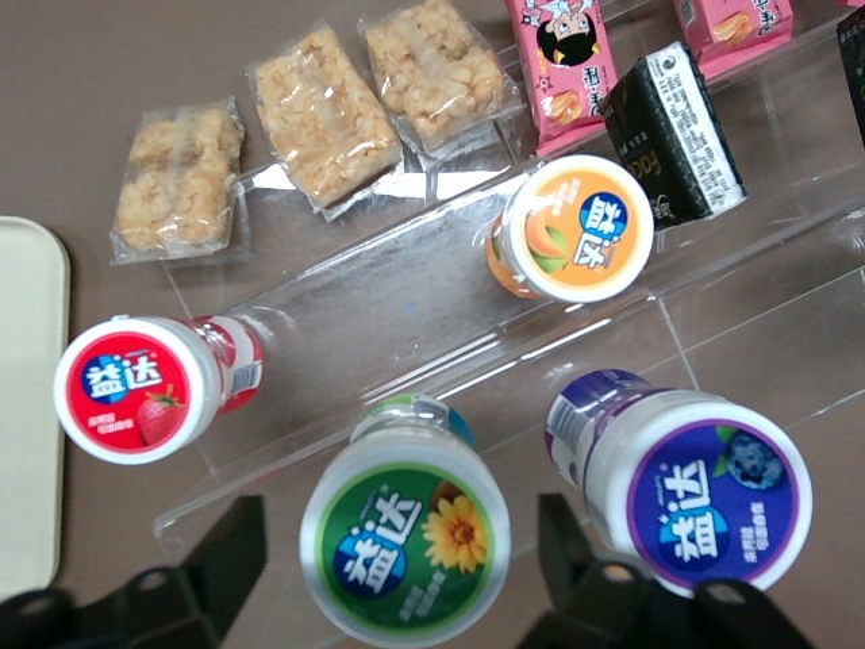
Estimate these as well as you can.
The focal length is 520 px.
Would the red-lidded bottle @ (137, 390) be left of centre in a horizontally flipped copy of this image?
no
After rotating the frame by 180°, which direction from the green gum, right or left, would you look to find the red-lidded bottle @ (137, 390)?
right
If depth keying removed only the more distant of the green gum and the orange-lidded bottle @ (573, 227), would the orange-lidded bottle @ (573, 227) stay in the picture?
no
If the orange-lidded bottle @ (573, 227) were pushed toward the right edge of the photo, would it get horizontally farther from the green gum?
yes
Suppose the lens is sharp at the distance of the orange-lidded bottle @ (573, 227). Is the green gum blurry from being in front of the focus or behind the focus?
in front of the focus
